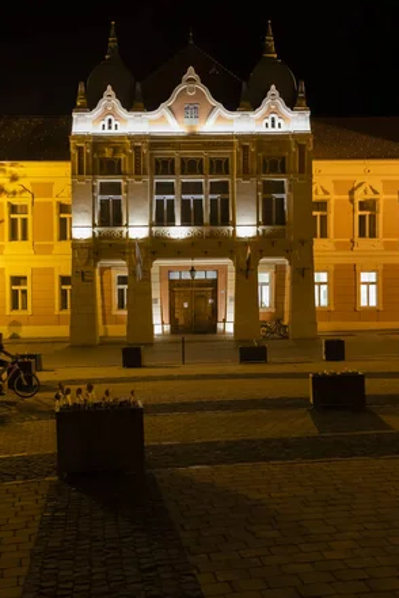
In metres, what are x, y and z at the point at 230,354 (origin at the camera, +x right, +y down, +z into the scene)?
(1.20, 2.20, 30.07)

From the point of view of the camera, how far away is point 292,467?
9.94 m

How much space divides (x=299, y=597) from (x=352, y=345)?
2809 centimetres

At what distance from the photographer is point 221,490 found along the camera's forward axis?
348 inches

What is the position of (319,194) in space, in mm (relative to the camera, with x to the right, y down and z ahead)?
(6664, -5790, 42638)

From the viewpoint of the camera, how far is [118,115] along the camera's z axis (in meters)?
38.0

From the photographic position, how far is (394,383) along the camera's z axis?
19183 millimetres

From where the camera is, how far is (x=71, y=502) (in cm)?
845

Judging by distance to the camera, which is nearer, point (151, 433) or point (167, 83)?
point (151, 433)

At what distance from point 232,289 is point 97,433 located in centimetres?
3163

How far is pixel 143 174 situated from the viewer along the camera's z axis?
37941 mm

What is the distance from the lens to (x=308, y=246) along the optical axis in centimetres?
3833

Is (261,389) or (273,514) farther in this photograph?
(261,389)

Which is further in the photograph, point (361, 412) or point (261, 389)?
point (261, 389)

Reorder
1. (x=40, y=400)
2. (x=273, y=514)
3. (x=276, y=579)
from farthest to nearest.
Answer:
(x=40, y=400) → (x=273, y=514) → (x=276, y=579)

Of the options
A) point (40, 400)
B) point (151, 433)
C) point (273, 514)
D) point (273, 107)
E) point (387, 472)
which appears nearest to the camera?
point (273, 514)

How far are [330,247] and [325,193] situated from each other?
3017 mm

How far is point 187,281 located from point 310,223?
7320 millimetres

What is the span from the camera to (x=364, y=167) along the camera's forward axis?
42.7m

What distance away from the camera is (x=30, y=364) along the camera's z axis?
18186 millimetres

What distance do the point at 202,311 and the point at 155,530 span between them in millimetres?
33983

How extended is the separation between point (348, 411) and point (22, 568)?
9.05 m

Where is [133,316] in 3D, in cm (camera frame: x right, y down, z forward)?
(-322, 87, 3732)
